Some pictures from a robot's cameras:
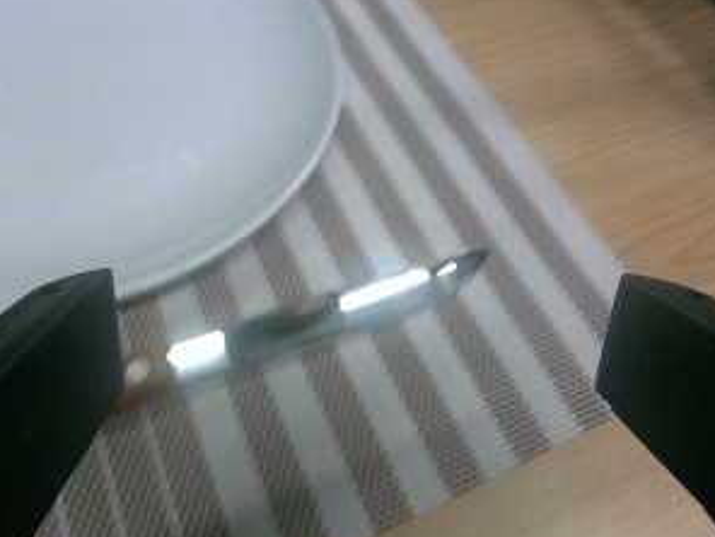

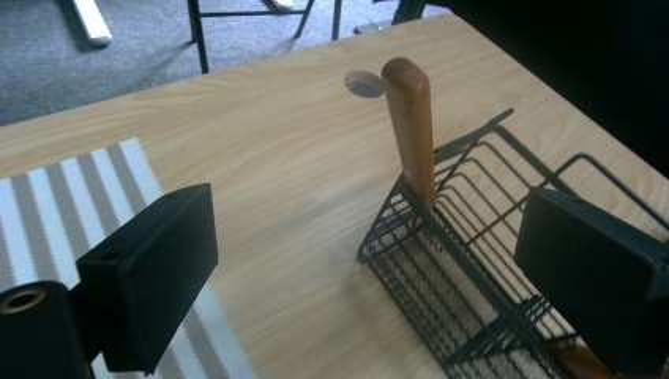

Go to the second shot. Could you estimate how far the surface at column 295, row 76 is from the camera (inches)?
15.5 inches
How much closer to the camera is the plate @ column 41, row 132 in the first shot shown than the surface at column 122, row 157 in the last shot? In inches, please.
4.6 inches
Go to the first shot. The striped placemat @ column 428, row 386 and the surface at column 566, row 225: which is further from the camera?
the surface at column 566, row 225
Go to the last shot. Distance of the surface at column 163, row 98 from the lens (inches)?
13.4 inches
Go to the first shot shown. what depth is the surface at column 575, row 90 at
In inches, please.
9.2 inches
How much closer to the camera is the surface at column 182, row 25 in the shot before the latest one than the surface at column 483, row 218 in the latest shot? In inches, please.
4.3 inches
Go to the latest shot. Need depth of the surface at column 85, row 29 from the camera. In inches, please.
47.2 inches
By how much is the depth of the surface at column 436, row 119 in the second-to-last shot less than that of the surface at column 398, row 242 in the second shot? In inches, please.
3.0 inches
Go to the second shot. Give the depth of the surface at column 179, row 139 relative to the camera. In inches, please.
12.4 inches
